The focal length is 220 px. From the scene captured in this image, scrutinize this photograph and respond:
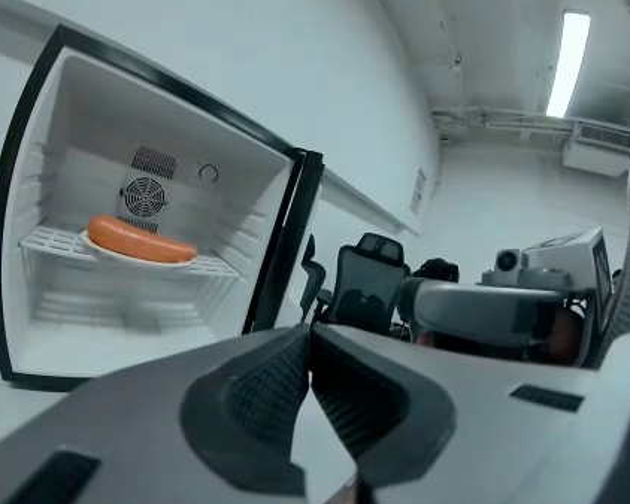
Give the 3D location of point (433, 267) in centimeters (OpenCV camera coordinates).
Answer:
(87.7, 13.5, 158.8)

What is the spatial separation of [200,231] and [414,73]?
8.906 feet

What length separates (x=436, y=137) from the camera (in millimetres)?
2772

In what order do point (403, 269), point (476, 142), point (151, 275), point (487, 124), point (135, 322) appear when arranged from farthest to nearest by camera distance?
1. point (476, 142)
2. point (487, 124)
3. point (403, 269)
4. point (151, 275)
5. point (135, 322)

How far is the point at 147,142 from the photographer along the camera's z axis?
1.152 feet

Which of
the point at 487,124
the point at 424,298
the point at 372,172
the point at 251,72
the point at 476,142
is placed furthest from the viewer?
the point at 476,142

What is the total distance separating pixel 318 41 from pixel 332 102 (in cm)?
38.5

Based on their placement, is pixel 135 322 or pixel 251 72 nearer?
pixel 135 322

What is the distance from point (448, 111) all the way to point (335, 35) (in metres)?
2.19

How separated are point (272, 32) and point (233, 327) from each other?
4.125ft

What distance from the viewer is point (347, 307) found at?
5.124 feet

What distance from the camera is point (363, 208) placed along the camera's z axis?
1820mm

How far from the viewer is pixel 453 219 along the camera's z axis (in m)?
2.89

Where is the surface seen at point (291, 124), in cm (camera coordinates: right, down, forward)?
(-12.1, -67.2, 106.3)

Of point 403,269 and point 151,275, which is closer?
point 151,275

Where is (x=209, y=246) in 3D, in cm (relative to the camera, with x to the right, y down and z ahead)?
(-25.9, -0.8, 52.5)

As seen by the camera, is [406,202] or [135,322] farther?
[406,202]

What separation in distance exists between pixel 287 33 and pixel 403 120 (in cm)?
152.0

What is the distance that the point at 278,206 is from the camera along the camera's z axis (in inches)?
15.91

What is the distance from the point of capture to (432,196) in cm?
305.1

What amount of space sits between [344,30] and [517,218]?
117.32 inches

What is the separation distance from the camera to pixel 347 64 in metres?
1.18

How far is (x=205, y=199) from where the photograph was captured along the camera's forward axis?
0.49 m
